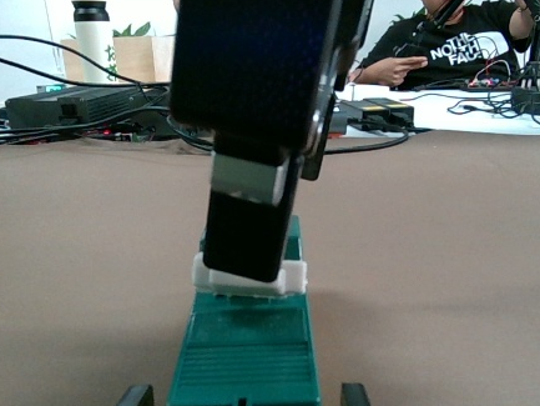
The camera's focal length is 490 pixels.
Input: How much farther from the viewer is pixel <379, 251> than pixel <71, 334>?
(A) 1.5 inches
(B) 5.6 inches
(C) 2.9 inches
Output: C
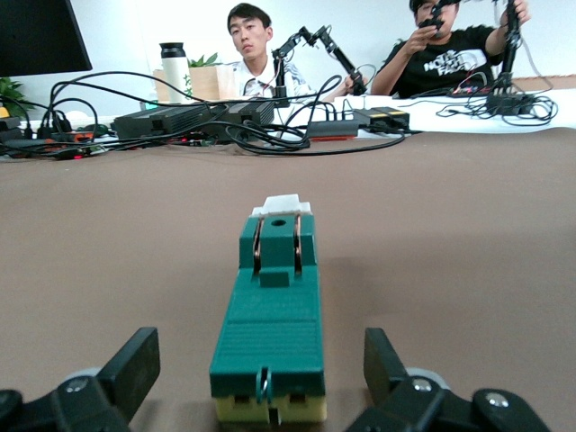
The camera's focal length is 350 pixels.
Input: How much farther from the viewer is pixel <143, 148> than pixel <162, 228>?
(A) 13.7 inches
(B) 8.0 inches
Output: A
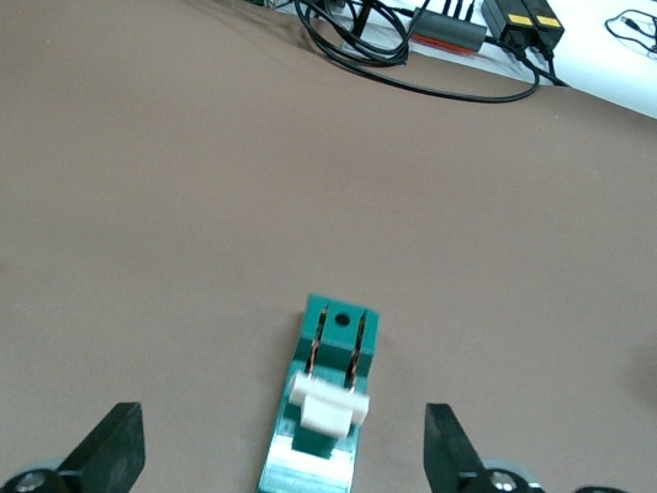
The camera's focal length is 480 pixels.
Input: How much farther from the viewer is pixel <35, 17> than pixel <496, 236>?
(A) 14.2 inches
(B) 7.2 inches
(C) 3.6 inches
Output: C
